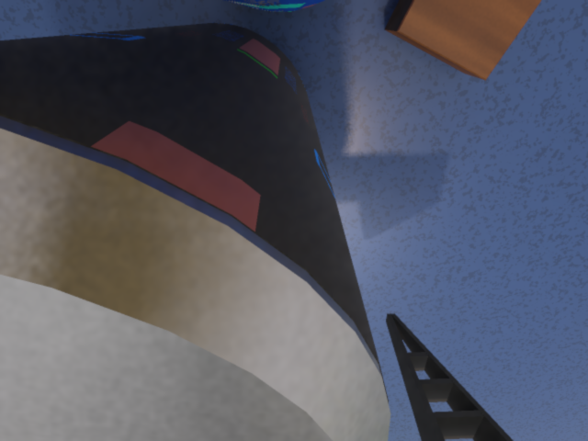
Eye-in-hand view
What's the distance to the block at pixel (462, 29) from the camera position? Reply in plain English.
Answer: The block at pixel (462, 29) has a depth from the camera of 100 mm.
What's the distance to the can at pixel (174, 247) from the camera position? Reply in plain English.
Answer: The can at pixel (174, 247) has a depth from the camera of 15 mm.
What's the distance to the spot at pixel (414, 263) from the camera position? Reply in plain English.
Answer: The spot at pixel (414, 263) has a depth from the camera of 173 mm.
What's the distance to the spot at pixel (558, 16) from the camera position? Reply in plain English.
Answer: The spot at pixel (558, 16) has a depth from the camera of 113 mm.
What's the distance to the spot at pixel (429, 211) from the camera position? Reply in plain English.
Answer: The spot at pixel (429, 211) has a depth from the camera of 155 mm.
